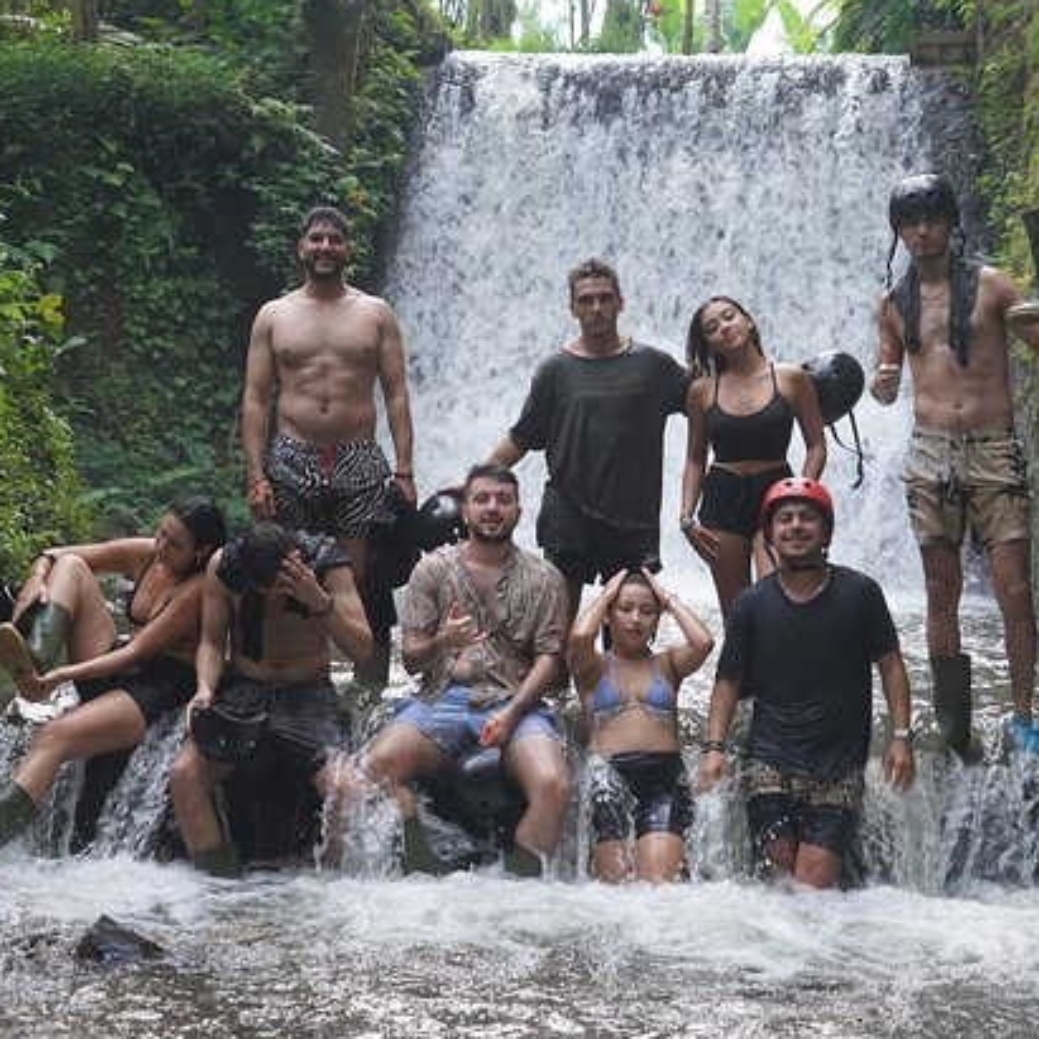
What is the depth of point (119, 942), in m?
5.72
